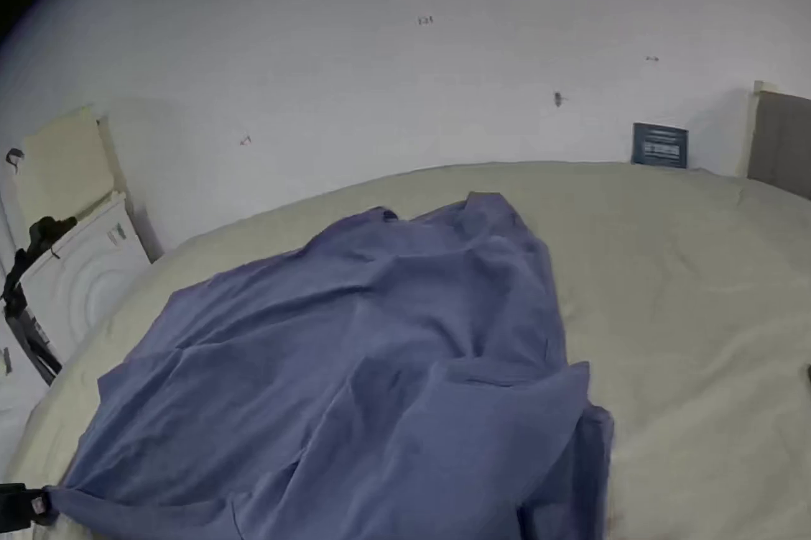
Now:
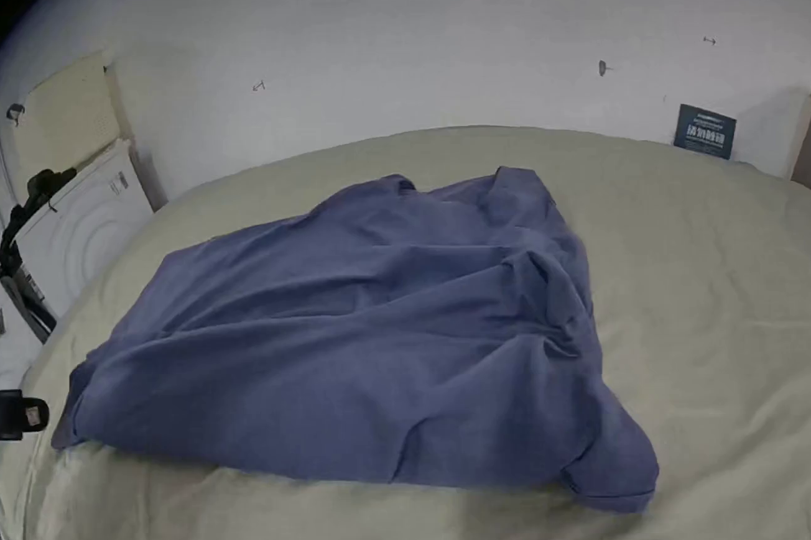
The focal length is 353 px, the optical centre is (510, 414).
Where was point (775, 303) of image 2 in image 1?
[727, 273]
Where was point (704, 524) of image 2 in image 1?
[676, 445]
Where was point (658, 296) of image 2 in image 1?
[615, 277]
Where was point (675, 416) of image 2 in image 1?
[637, 363]
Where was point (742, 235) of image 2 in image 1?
[694, 225]
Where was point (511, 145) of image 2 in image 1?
[482, 178]
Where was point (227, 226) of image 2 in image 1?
[228, 265]
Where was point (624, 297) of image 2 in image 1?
[584, 281]
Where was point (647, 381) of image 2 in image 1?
[609, 340]
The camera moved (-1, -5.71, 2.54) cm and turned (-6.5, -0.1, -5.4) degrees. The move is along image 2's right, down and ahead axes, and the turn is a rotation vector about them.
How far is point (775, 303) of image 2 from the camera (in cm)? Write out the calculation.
Match in image 1: (727, 273)
Lens distortion: too large to triangulate
Estimated depth: about 28.0 cm
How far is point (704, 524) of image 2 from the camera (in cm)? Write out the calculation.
Match in image 1: (676, 445)
Lens distortion: too large to triangulate
Estimated depth: about 17.7 cm
